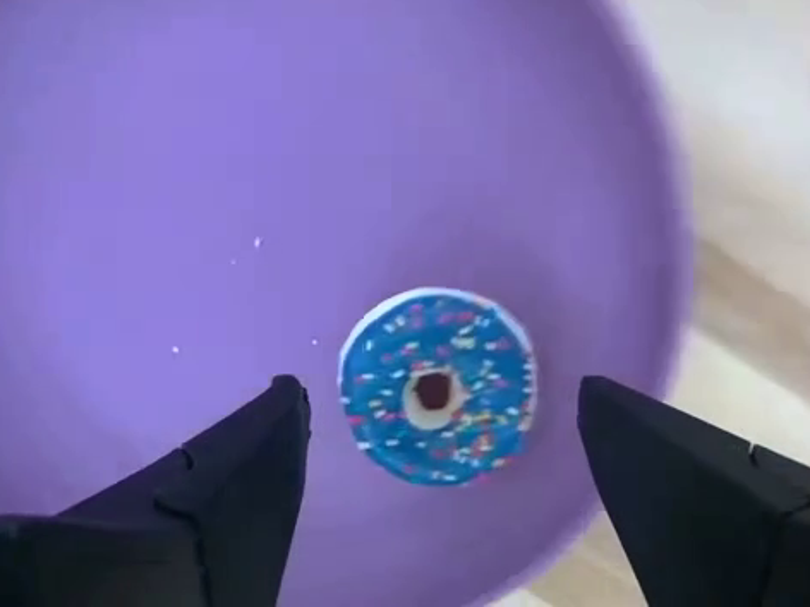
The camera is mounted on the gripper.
Input: Suppose the purple plate at (169, 170) gets flicked horizontally so it leaves the picture as soon as possible. Does it go right or left?
Output: left
Input: Turning the photo upside down by flipping it top to bottom, on which side would the purple plate at (169, 170) appear, left or right?
Output: left
